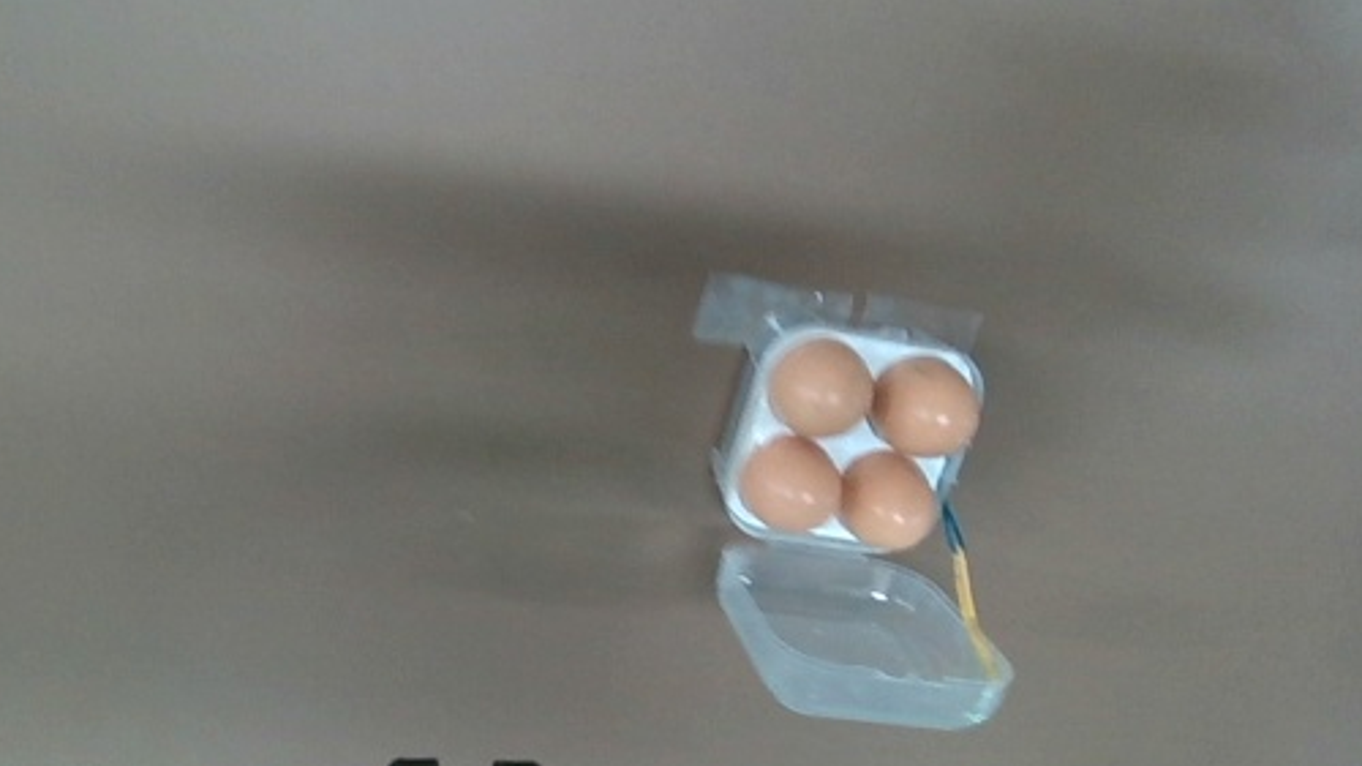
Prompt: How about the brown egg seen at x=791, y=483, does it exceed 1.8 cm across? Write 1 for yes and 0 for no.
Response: 1

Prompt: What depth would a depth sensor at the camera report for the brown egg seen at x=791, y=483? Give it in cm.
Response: 45.3 cm

